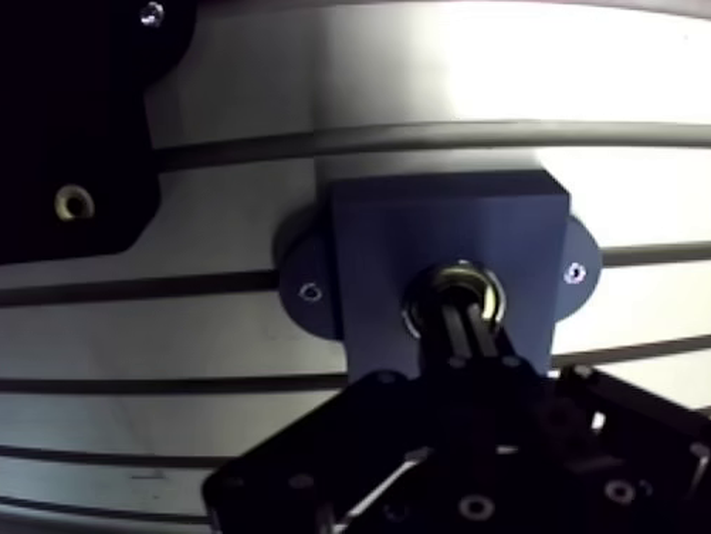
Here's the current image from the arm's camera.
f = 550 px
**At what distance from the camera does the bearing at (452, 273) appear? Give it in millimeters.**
About 169 mm.

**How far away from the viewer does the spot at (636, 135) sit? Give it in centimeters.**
About 18.0 cm.

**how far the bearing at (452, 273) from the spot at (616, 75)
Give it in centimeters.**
About 9.1 cm.

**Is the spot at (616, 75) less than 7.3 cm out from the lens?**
No.

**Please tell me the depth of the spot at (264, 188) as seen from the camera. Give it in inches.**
About 7.2 in.

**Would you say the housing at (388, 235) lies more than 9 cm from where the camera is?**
Yes.

